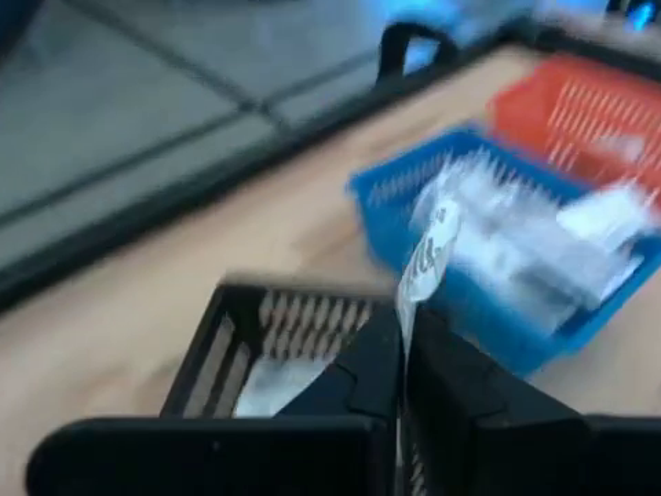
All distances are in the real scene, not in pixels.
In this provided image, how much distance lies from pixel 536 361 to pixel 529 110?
0.269 meters

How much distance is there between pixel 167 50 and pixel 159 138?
3.356ft

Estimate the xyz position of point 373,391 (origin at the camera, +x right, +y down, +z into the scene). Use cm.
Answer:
(0.6, 2.1, 6.4)

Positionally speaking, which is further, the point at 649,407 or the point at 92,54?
the point at 92,54

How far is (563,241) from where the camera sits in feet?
0.771

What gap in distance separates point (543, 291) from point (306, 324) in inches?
4.94

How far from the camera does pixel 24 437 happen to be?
0.231 meters

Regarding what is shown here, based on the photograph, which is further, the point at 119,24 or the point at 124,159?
the point at 119,24

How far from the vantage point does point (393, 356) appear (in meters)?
0.077

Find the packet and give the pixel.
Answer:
[426,255]

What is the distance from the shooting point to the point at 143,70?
8.387 ft

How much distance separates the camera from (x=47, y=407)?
0.241m

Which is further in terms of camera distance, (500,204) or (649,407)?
(500,204)

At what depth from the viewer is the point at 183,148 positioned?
1.988 metres

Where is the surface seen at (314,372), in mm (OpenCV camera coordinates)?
(-8, 69, 246)

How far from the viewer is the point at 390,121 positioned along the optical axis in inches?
17.38

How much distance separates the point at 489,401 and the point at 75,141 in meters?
2.350

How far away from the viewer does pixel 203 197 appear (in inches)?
13.67
